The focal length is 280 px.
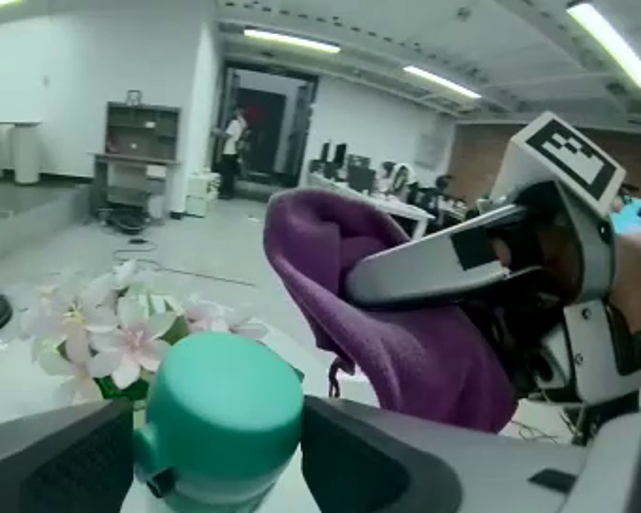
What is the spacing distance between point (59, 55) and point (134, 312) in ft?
13.231

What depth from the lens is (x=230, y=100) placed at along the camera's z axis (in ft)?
15.479

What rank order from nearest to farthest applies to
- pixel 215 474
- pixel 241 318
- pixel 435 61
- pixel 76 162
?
pixel 215 474 < pixel 241 318 < pixel 76 162 < pixel 435 61

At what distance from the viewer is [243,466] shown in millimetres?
69

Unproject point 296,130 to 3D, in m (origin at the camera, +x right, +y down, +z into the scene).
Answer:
(-0.383, -2.513, 5.510)

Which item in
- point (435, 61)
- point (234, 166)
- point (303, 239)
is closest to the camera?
point (303, 239)

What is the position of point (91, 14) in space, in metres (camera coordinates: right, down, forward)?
(-2.292, -2.882, 1.913)

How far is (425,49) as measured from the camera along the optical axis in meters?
3.639

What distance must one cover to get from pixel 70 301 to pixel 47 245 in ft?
7.916

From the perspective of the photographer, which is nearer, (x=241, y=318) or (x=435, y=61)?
(x=241, y=318)

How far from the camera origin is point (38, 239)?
1.582m

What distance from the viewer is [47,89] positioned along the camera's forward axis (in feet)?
6.591

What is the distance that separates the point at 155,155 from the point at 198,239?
1149mm

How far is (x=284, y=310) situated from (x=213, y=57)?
11.950 ft

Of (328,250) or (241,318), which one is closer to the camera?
(328,250)

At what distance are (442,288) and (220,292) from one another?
1924 mm

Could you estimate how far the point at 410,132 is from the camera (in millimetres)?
5652

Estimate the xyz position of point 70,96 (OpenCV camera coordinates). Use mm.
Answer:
(-2699, -1954, 2154)

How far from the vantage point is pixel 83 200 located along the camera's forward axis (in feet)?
7.346

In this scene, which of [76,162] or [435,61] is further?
[435,61]

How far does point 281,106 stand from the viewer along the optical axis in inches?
207.52

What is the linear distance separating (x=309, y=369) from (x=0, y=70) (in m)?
4.677

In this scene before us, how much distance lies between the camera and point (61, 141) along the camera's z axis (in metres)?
2.280
